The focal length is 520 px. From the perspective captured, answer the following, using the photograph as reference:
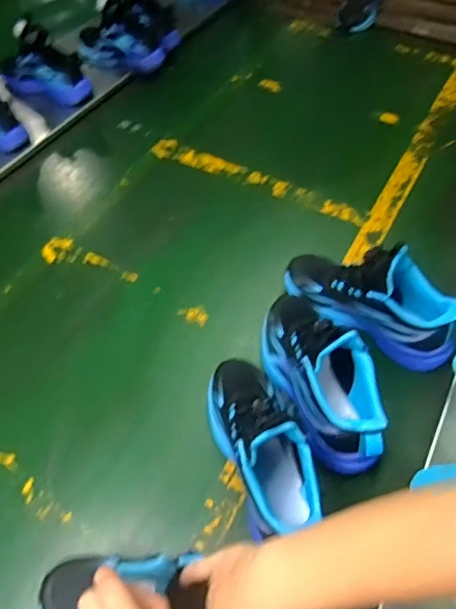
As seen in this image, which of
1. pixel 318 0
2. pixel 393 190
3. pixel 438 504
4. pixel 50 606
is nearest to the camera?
pixel 438 504

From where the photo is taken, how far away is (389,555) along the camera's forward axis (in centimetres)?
30.9

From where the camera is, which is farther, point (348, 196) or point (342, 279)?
point (348, 196)

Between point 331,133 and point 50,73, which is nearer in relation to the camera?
point 50,73

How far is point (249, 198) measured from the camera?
868 mm

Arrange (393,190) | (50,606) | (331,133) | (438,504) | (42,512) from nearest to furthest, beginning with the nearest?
1. (438,504)
2. (50,606)
3. (42,512)
4. (393,190)
5. (331,133)

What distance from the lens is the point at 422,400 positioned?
0.63 metres

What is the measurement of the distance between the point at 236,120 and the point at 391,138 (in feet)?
1.19

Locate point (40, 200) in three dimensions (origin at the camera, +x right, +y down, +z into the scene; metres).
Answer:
(-0.312, -0.174, 0.859)

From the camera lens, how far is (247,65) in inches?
47.40

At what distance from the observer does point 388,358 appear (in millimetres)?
669

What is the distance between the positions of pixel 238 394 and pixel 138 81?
2.623 ft

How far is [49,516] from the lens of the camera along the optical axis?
1.848 feet

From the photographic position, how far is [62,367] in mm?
667

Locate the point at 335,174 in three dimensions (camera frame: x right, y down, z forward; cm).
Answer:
(22.6, -27.3, 108.1)

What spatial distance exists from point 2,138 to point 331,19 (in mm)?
867

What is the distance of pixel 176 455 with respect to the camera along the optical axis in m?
0.61

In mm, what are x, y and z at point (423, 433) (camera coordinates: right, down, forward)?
(224, 147, 602)

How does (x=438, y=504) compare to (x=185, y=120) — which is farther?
(x=185, y=120)

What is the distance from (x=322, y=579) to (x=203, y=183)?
0.68m

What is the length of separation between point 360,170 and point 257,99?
326mm

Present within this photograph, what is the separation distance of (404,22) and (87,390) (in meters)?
1.30

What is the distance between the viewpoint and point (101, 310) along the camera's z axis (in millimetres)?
724
